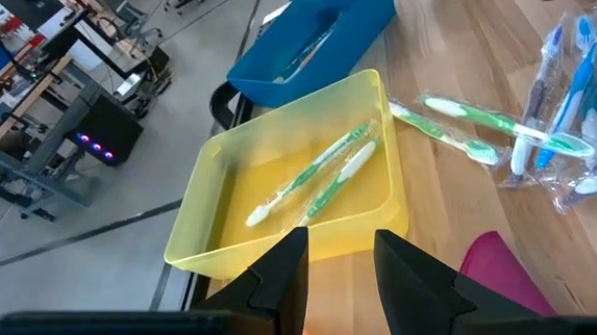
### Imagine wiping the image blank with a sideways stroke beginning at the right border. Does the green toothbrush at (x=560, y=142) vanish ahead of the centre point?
yes

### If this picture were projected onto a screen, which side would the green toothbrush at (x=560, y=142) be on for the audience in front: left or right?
right

